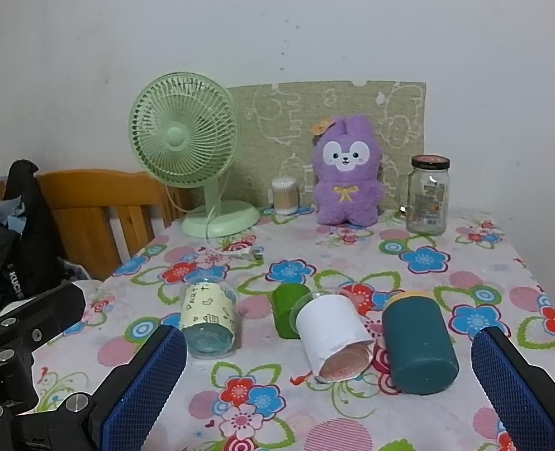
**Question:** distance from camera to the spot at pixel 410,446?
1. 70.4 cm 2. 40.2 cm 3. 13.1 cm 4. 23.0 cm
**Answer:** 4.

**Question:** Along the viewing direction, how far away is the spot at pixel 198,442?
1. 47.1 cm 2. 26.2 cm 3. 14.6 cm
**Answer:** 2.

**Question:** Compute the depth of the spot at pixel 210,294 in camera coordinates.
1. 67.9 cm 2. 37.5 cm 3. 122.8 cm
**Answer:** 2.

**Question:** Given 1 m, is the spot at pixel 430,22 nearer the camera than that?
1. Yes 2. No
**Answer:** 1.

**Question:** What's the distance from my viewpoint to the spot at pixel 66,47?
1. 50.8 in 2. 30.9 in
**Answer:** 2.

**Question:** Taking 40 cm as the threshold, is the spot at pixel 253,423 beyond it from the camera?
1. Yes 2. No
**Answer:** 2.

